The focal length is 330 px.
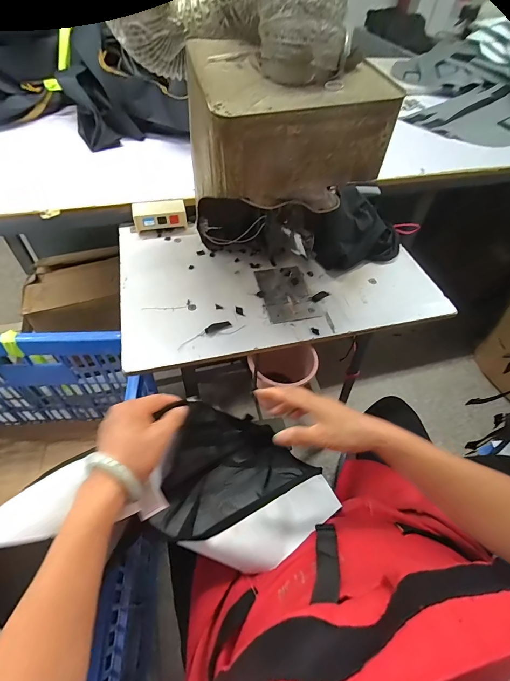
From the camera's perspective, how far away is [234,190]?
427mm

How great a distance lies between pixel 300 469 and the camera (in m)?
0.63

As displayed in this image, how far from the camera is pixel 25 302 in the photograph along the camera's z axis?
1072 millimetres

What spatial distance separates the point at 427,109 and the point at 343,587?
1311mm

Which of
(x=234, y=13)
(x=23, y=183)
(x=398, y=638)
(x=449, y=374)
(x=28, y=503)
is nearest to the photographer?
(x=398, y=638)

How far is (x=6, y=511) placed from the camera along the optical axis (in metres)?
0.34

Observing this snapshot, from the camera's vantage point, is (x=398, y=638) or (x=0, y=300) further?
(x=0, y=300)

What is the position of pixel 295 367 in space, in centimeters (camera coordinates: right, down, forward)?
(14.2, 9.5, 115.5)

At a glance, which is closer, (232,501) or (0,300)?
(232,501)

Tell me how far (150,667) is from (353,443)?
83.7cm

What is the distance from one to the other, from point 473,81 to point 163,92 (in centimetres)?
102.6

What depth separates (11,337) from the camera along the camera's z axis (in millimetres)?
790

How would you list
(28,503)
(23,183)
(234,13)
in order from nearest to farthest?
(28,503)
(234,13)
(23,183)

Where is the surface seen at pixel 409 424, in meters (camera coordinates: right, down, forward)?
(0.339, 0.184, 0.723)

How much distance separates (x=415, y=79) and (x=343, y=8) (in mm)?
1065

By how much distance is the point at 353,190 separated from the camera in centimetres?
67.7

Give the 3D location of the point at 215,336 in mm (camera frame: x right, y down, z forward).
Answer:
(-66, -7, 558)

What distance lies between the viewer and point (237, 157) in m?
0.39

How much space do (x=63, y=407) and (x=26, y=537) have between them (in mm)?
819

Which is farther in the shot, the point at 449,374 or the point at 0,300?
the point at 0,300

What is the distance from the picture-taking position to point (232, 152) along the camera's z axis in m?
0.39

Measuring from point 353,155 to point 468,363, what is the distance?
1.32 m

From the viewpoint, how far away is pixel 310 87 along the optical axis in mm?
408
